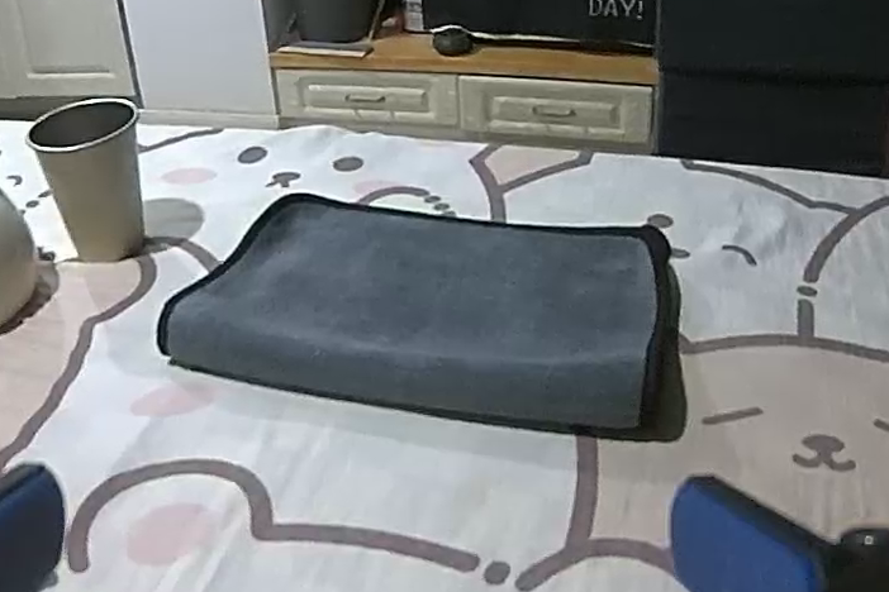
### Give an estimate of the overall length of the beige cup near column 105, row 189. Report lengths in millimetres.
123 millimetres.

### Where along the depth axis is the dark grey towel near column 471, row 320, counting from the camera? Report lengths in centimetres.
57.0 centimetres.

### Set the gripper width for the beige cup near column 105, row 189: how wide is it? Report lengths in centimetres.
6.6 centimetres.

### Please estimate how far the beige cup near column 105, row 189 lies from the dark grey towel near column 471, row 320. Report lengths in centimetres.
27.8 centimetres.

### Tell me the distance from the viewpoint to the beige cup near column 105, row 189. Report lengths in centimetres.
65.4 centimetres.

